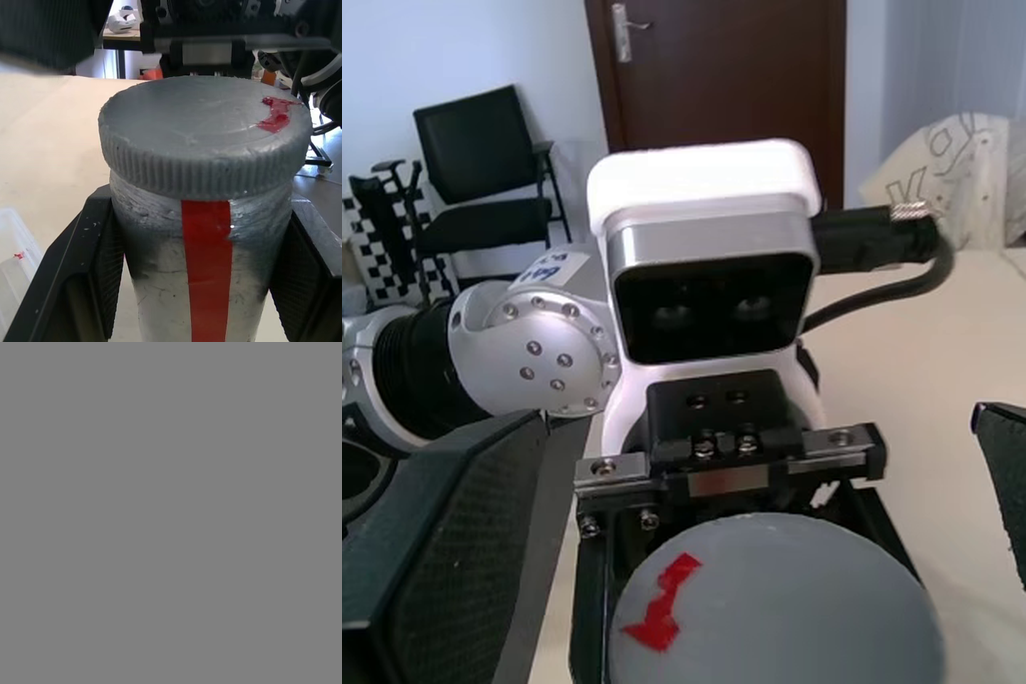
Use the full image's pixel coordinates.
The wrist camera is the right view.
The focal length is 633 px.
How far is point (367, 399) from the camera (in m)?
0.241
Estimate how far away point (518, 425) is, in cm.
9.0
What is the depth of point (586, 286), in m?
0.227
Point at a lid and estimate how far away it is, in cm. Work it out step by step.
Position in the image: (774, 641)
Opposite edges: (610, 641), (942, 641)
Size in the image = 942 - 610 = 332 px
Actual size ~ 4.6 cm
Distance = focal length * actual size / size in the image = 633 * 4.6 / 332 = 8.8 cm
